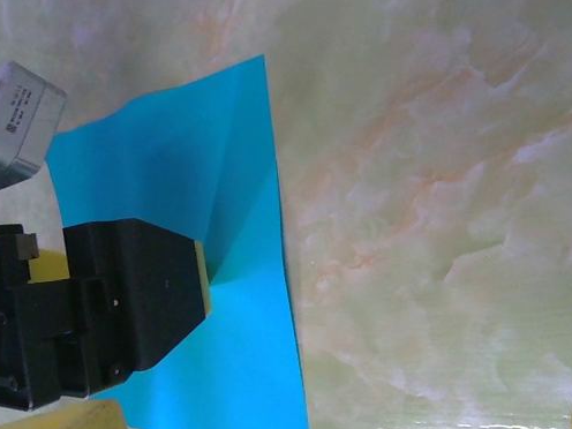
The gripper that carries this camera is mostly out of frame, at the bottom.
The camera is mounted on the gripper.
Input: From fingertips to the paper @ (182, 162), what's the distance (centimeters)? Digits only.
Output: 18.5
